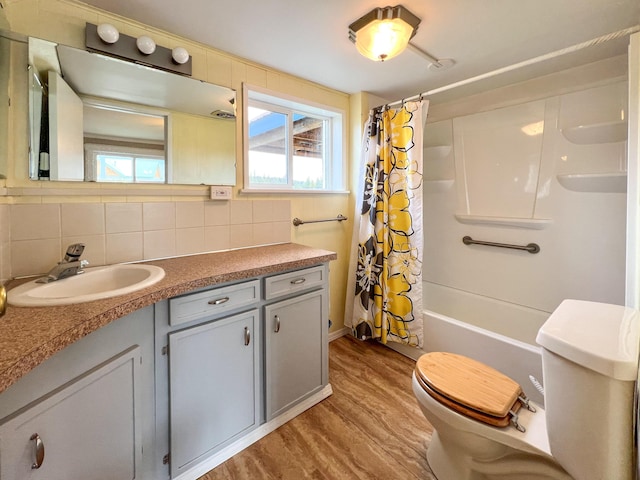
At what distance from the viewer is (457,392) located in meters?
1.12

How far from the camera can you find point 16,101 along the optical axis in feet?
3.90

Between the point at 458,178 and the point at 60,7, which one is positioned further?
the point at 458,178

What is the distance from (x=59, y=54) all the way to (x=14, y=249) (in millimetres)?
892

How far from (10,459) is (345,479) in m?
1.17

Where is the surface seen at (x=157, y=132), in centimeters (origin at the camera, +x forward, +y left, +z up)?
(153, 90, 59)

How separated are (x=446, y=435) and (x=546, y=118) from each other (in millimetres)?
2234

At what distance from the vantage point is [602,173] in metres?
1.82

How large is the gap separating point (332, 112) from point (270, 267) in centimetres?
160

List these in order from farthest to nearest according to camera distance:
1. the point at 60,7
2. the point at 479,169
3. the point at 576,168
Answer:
1. the point at 479,169
2. the point at 576,168
3. the point at 60,7

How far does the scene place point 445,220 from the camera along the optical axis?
2662mm

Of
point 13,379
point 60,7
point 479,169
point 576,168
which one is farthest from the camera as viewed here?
point 479,169

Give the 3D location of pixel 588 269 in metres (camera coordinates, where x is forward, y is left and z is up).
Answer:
(1.92, -1.86, -0.20)

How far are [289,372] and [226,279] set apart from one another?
683 mm

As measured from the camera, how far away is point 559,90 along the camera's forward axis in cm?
197

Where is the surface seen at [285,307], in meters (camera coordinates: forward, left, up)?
(1.50, 0.19, -0.37)

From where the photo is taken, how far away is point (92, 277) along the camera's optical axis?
4.10 ft

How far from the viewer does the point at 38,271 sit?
4.06 ft

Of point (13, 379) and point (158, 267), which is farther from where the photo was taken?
point (158, 267)

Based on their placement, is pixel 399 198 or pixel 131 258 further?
pixel 399 198

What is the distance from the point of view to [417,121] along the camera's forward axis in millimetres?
1993

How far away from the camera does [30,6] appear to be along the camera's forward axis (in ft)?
3.96

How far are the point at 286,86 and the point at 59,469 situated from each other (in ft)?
7.37
